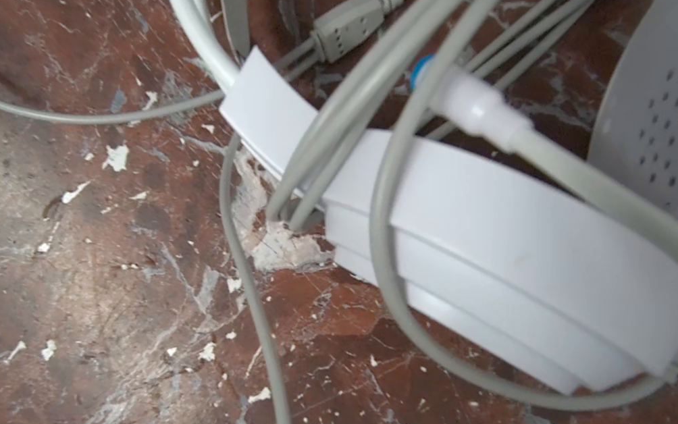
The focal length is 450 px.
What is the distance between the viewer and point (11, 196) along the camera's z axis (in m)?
0.17

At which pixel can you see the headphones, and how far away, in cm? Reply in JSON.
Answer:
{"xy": [514, 271], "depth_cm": 8.9}

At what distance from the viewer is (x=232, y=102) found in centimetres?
12.5

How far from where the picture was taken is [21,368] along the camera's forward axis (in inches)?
6.85

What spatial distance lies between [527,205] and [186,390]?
0.501ft

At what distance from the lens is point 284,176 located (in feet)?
0.38

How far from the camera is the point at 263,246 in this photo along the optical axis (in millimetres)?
182

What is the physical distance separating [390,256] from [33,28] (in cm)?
16.5

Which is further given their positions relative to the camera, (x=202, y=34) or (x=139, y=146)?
(x=139, y=146)

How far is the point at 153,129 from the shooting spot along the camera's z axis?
0.577ft

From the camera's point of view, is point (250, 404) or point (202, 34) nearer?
point (202, 34)

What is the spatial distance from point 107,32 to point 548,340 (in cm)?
17.6

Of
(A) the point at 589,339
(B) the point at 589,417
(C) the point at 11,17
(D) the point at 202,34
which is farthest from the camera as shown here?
(B) the point at 589,417

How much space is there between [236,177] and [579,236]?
0.413 feet

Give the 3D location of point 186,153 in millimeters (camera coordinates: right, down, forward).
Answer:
(-61, -21, 178)

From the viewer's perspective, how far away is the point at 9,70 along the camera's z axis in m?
0.17

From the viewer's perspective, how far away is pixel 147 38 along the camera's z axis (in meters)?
0.17

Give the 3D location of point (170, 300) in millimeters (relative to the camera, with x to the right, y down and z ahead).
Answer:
(-70, 35, 179)
